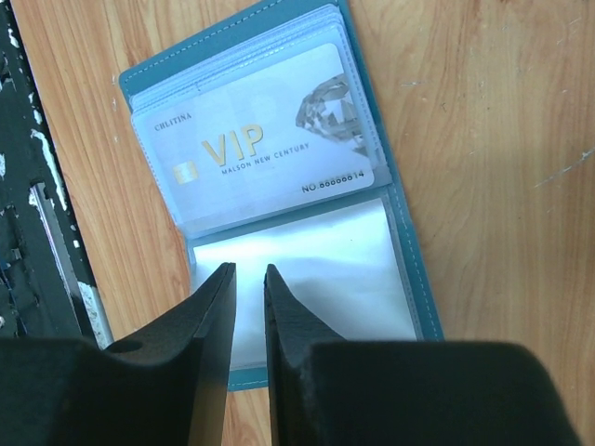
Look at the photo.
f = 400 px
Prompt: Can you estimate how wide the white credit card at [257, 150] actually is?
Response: 54 millimeters.

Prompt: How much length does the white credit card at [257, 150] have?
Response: 89 millimeters.

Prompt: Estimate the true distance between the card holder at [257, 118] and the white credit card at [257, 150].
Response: 13 millimeters.

